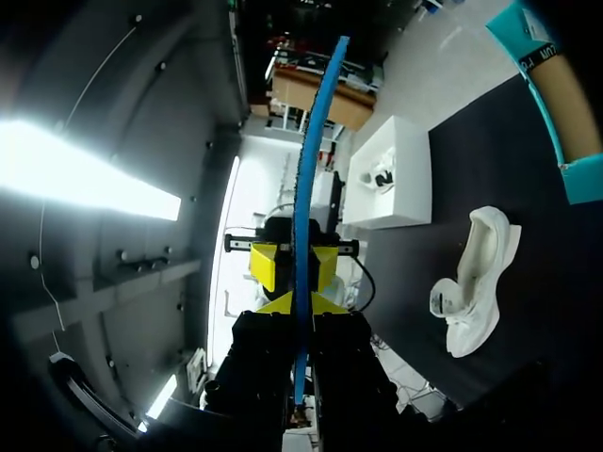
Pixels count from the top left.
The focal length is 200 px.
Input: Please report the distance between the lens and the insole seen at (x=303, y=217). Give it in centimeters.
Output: 8.8 cm.
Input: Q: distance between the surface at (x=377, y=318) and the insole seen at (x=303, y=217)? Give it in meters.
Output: 0.706 m.
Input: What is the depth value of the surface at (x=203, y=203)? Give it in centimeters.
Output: 460.0 cm.
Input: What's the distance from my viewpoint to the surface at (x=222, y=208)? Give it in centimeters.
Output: 463.5 cm.
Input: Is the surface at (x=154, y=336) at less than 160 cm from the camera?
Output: Nope.
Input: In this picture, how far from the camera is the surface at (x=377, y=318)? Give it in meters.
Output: 0.634 m.
